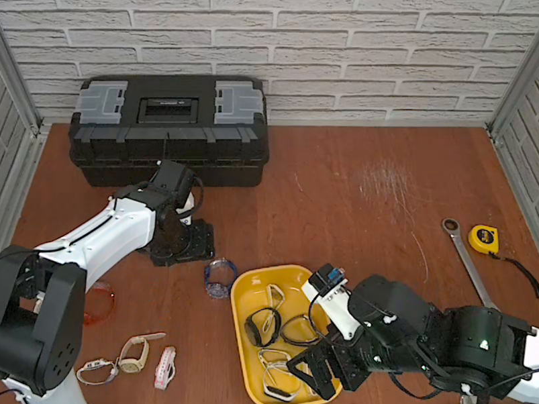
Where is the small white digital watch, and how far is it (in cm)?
(96, 363), 83.3 cm
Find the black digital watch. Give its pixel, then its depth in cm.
(262, 325), 88.6 cm
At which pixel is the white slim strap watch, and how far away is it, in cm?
(276, 297), 91.1 cm
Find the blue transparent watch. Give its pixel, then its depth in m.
(219, 272), 0.971 m
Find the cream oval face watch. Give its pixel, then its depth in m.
(270, 391), 0.814 m
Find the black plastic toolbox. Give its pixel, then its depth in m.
(125, 131), 0.977 m
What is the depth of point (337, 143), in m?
1.201
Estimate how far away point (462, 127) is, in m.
1.247
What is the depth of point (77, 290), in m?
0.479
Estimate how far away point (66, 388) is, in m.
0.570
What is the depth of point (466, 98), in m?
1.225
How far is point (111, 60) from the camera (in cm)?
113.2
